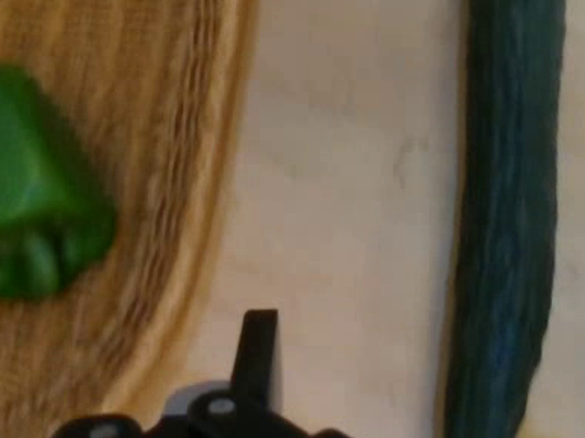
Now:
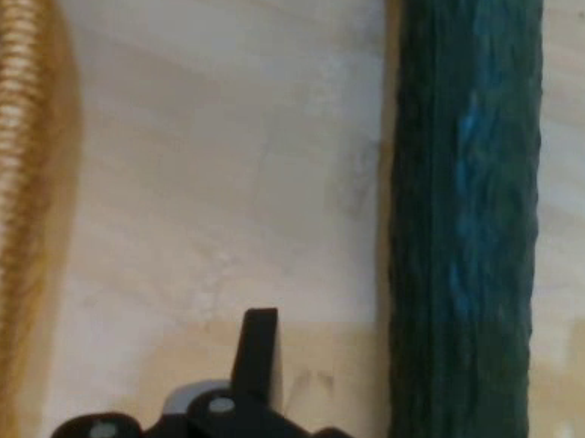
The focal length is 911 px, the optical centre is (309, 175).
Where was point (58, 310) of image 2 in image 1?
[245, 99]
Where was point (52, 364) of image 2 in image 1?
[241, 131]
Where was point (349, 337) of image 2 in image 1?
[438, 111]
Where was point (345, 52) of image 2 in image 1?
out of view
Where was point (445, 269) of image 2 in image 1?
[501, 43]
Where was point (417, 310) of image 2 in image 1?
[483, 71]
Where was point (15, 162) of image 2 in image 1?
out of view
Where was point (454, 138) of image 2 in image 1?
out of view
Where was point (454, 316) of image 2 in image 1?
[507, 70]
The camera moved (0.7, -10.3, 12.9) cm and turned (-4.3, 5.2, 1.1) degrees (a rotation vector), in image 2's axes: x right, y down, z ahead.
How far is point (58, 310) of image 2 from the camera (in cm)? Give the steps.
Same point in image 1: (245, 99)
Lens distortion: small
With the camera's turn undone = (245, 99) rotated by (4.3, -5.2, -1.1) degrees = (158, 30)
Shift in y = 30 − 310 = -280 px
Pixels from centre = 30 − 175 = -145 px
Depth = (focal length × move down − pixels from centre × move ahead) ÷ shift = (911 × (-10.3) − (-145) × 12.9) ÷ (-280) = (-9383.3 − (-1870.5)) ÷ (-280) = -7512.8 ÷ (-280) = 26.8 cm
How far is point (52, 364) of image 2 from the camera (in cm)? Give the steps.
Same point in image 1: (241, 131)
Lens distortion: small
With the camera's turn undone = (241, 131) rotated by (4.3, -5.2, -1.1) degrees = (155, 63)
Shift in y = 63 − 364 = -301 px
Pixels from centre = 63 − 175 = -112 px
Depth = (focal length × move down − pixels from centre × move ahead) ÷ shift = (911 × (-10.3) − (-112) × 12.9) ÷ (-301) = (-9383.3 − (-1444.8)) ÷ (-301) = -7938.5 ÷ (-301) = 26.4 cm
